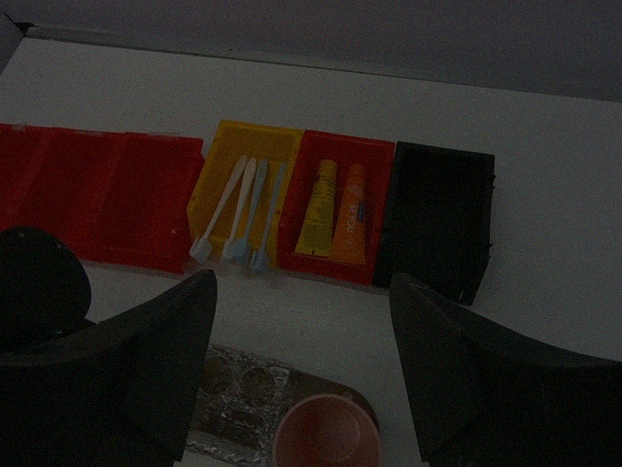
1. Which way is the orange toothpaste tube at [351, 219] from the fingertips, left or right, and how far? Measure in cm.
right: 5.7 centimetres
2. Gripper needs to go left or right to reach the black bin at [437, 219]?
right
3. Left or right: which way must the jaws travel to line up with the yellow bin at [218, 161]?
left
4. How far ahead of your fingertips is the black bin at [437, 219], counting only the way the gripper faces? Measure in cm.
26.9 centimetres
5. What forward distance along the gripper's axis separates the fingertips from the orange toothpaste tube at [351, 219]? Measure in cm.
25.0 centimetres
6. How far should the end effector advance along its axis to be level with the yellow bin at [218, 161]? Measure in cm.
33.4 centimetres
